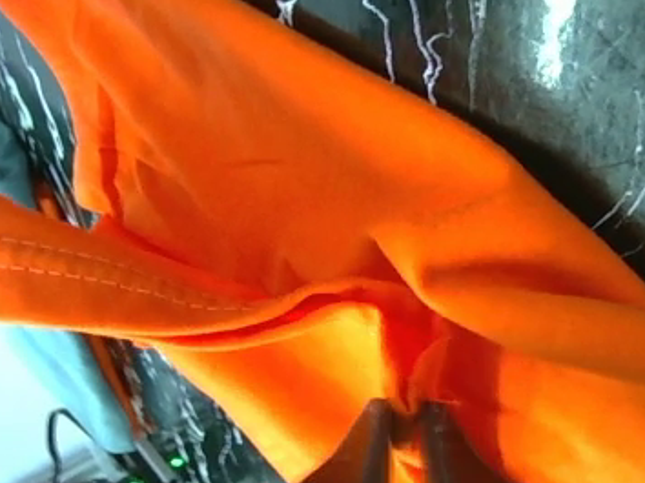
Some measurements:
How far should the hand move laterally to line up with the orange cloth @ (316,237), in centimetres? -> left by 2.3 centimetres
The orange cloth @ (316,237) — how far ahead of the fingertips along the approach axis, in centimetres? -> 5.4 centimetres
